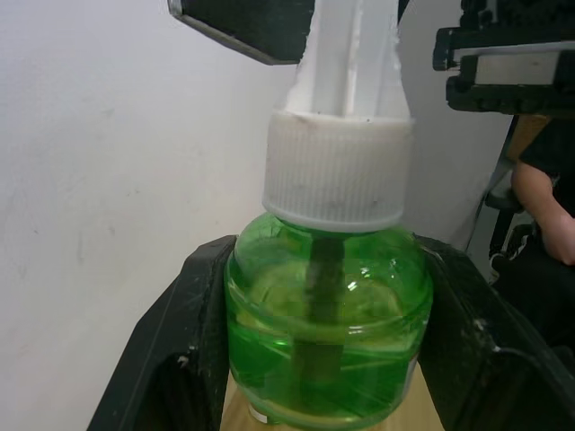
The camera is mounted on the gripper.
**Question:** How far is it from the surface at <48, 70> over to the surface at <381, 266>? A rough figure will do.
**Answer:** 19cm.

**Question:** Distance of the surface at <381, 266> from the lens? A rough figure will do.
**Answer:** 7cm.

**Question:** What is the range offset of the surface at <48, 70> behind the surface at <420, 355>? A rough figure will do.
**Answer:** 9cm.

**Question:** Tell me the depth offset from the surface at <346, 251> to the surface at <15, 133>. A rough figure will do.
**Answer:** 9cm.

